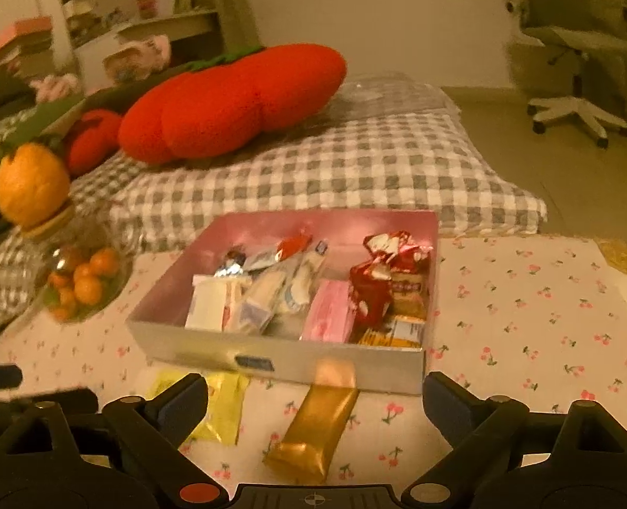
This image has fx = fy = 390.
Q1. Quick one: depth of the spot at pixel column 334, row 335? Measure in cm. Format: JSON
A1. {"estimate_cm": 28.0}

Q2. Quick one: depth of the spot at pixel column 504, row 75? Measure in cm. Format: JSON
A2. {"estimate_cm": 187.0}

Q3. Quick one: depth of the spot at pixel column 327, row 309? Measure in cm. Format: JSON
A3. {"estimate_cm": 30.7}

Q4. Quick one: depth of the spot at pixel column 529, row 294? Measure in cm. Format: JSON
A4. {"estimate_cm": 32.6}

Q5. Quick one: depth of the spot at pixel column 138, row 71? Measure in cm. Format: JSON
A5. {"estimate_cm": 84.2}

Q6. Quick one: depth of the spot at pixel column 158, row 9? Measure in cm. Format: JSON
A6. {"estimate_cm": 176.5}

